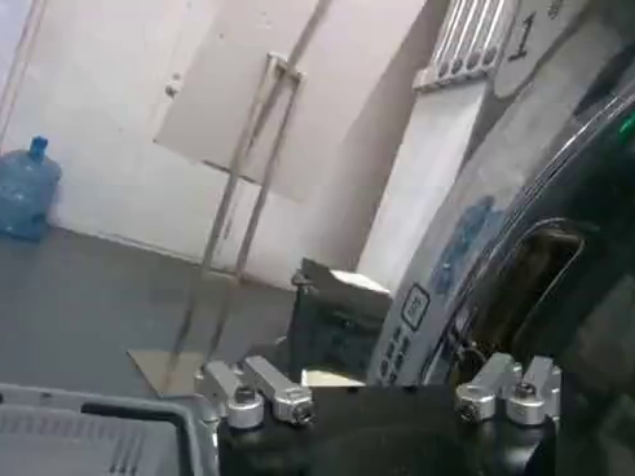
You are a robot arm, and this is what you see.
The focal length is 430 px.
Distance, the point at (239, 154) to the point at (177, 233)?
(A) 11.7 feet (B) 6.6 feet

(B) 6.6 feet

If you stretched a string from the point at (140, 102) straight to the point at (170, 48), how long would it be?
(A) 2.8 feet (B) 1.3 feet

(B) 1.3 feet

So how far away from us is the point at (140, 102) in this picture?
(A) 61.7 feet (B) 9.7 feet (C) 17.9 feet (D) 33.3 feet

(B) 9.7 feet

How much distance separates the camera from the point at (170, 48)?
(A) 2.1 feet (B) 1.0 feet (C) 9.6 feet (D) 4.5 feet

(C) 9.6 feet

